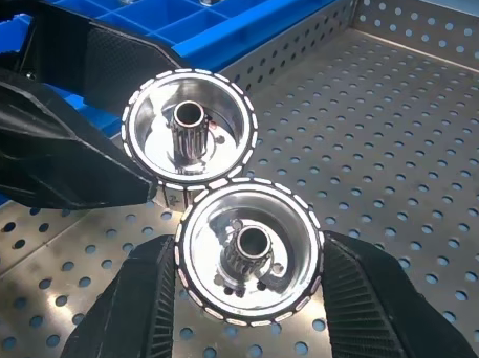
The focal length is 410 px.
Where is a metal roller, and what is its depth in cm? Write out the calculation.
Location: (189, 131)
Endpoints: (138, 163), (244, 94)
Size in the image = √((244 − 138)² + (163 − 94)²) = 126 px
Real size ≈ 3.4 cm
Distance = focal length × real size / size in the image = 410 × 3.4 / 126 = 11.1 cm
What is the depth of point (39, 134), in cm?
9.4
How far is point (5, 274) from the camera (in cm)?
22.6
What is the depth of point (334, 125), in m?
0.310
